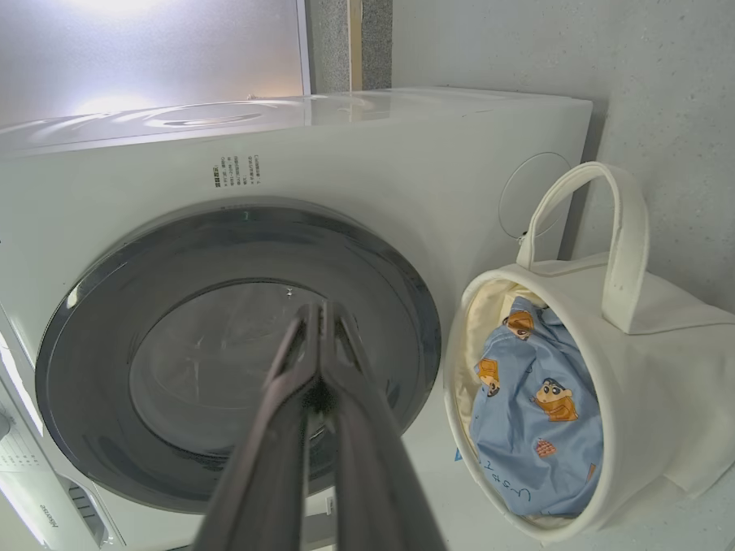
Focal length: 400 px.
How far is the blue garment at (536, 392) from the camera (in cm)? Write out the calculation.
Real size ≈ 22.2 cm
Edge pixels: (536, 307), (536, 514)
Size in the image = 514 - 307 = 207 px
Depth = focal length * real size / size in the image = 400 * 22.2 / 207 = 42.9 cm
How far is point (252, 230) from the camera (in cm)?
38.5
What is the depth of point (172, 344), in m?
0.479
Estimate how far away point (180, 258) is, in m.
0.385
